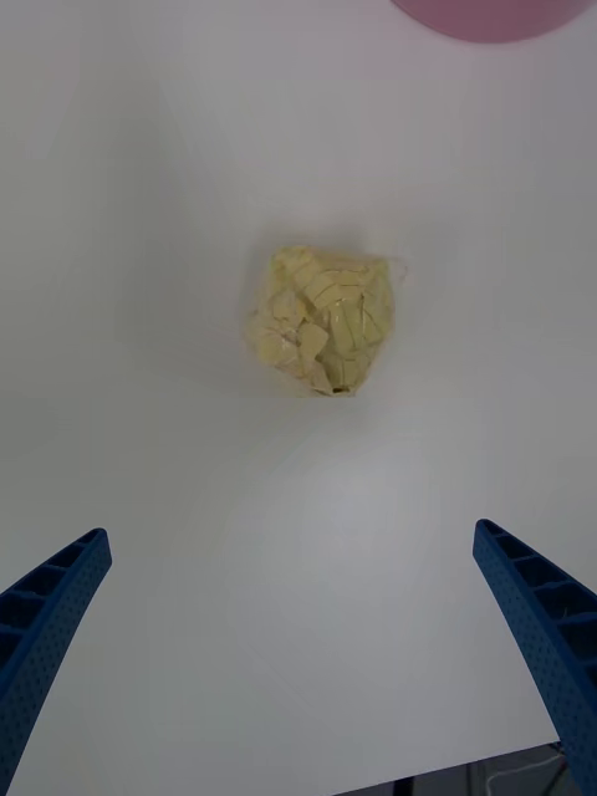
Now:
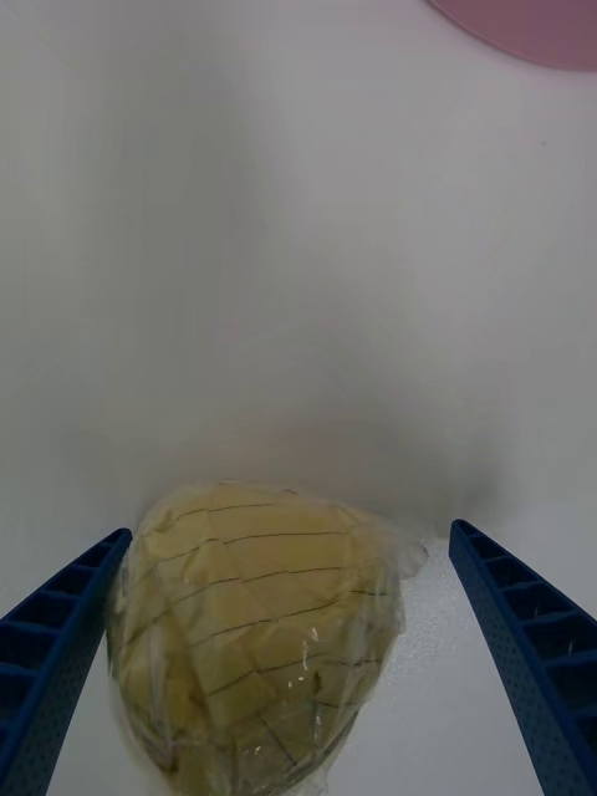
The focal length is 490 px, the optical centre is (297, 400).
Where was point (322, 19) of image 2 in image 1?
[344, 17]
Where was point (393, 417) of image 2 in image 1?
[391, 240]
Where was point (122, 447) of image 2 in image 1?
[236, 261]
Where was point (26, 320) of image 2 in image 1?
[182, 187]
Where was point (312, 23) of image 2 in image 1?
[338, 19]
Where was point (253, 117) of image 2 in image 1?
[307, 71]
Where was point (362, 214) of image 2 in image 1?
[369, 124]
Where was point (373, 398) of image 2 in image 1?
[379, 229]
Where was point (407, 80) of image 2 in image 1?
[391, 49]
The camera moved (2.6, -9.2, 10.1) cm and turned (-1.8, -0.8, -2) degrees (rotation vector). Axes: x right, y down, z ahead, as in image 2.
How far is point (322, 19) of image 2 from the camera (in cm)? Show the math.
Same point in image 1: (344, 17)
Lens distortion: small
Without the rotation = (344, 17) rotated by (1.8, 0.8, 2) degrees = (366, -7)
Shift in x = 366 - 322 = 44 px
Pixels from centre = 366 - 297 = 69 px
Depth = (focal length × move right - pixels from centre × move ahead) / shift = (490 × 2.6 - 69 × 10.1) / 44 = (1274 - 696.9) / 44 = 577.1 / 44 = 13.1 cm
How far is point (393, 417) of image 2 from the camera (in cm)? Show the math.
Same point in image 1: (391, 240)
Lens distortion: small
Without the rotation = (391, 240) rotated by (1.8, 0.8, 2) degrees = (405, 226)
Shift in y = 226 - 417 = -191 px
Pixels from centre = 226 - 400 = -174 px
Depth = (focal length × move down - pixels from centre × move ahead) / shift = (490 × (-9.2) - (-174) × 10.1) / (-191) = (-4508 - (-1757.4)) / (-191) = -2750.6 / (-191) = 14.4 cm
